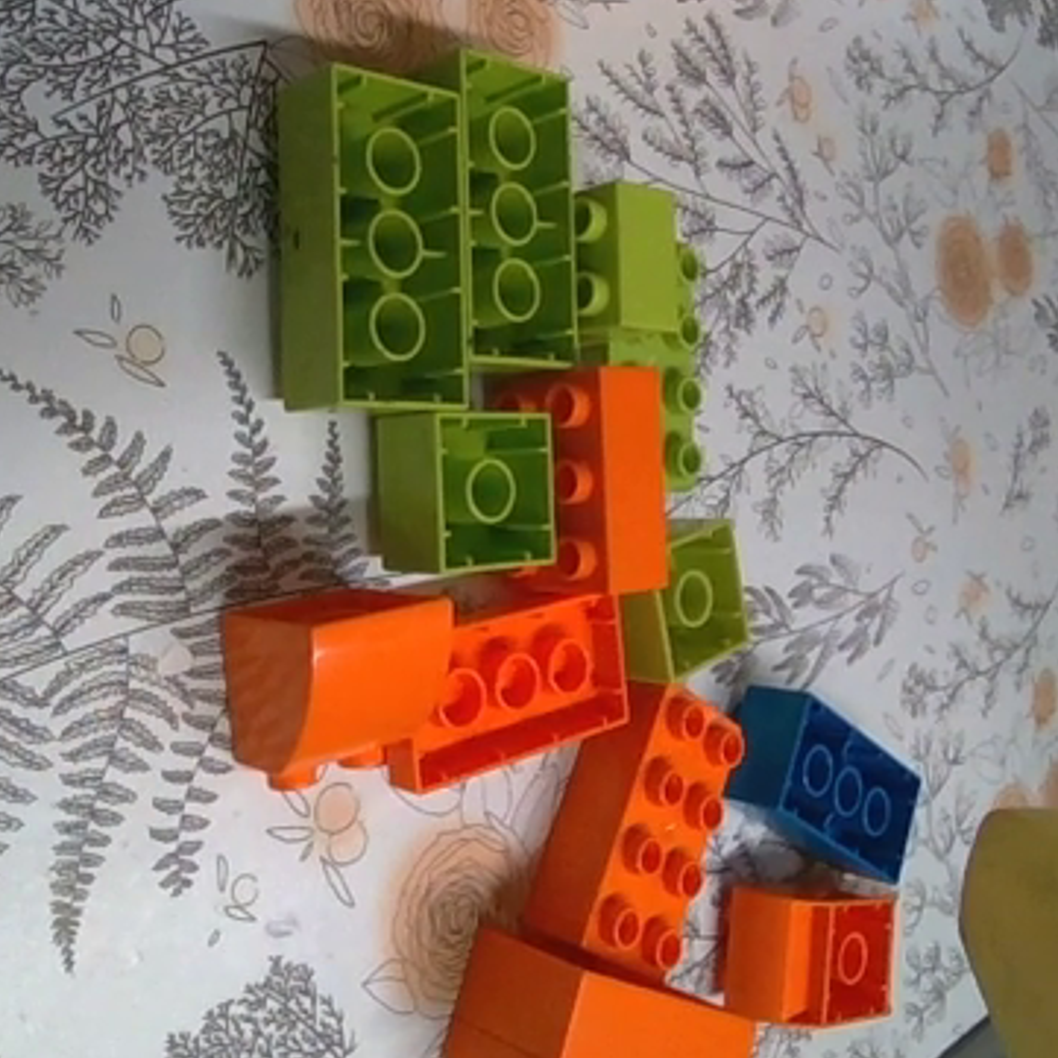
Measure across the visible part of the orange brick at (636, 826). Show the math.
Real span: about 3.5 cm
Edges: (564, 803), (704, 848)
Span in pixels = sqrt((704 - 564)^2 + (848 - 803)^2) = 147 px
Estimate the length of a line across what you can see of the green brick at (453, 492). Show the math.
Real span: about 3.7 cm
Edges: (376, 495), (548, 489)
Span in pixels = sqrt((548 - 376)^2 + (495 - 489)^2) = 172 px
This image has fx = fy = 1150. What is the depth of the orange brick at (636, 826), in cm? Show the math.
Depth = focal length * real span / span in pixels = 1150 * 3.5 / 147 = 27.4 cm
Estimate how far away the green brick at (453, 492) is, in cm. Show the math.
Depth = focal length * real span / span in pixels = 1150 * 3.7 / 172 = 24.7 cm
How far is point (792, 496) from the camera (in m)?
0.331
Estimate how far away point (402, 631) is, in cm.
20.3
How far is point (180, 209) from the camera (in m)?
0.215
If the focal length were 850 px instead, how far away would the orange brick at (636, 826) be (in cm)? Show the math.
Depth = focal length * real span / span in pixels = 850 * 3.5 / 147 = 20.2 cm
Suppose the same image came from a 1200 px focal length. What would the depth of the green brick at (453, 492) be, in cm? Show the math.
Depth = focal length * real span / span in pixels = 1200 * 3.7 / 172 = 25.8 cm
